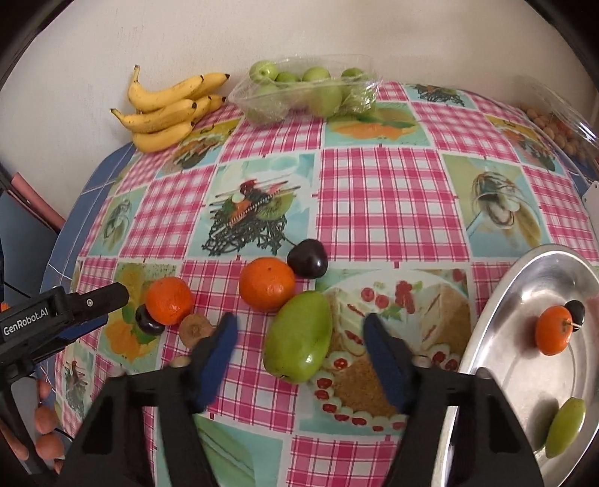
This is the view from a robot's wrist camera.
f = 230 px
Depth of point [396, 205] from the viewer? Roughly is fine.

7 in

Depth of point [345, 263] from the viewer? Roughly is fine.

6 in

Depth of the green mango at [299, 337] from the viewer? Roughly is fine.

4 in

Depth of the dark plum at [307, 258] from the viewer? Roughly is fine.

6 in

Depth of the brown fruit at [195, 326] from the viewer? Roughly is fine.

6 in

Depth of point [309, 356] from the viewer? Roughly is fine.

4 in

